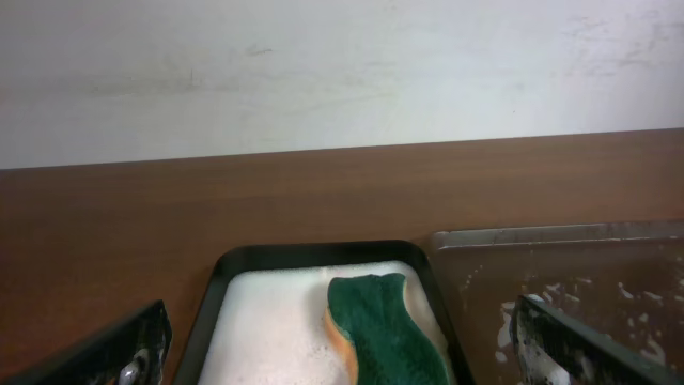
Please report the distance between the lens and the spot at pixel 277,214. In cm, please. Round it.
The spot at pixel 277,214 is at a depth of 45 cm.

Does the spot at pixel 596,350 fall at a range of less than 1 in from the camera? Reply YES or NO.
NO

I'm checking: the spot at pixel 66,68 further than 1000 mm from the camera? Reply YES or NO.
NO

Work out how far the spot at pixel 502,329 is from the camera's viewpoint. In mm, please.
The camera is separated from the spot at pixel 502,329 by 285 mm.

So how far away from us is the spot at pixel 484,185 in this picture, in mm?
The z-distance from the camera to the spot at pixel 484,185 is 509 mm.

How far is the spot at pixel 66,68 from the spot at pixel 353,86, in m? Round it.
The spot at pixel 66,68 and the spot at pixel 353,86 sit about 0.45 m from each other.

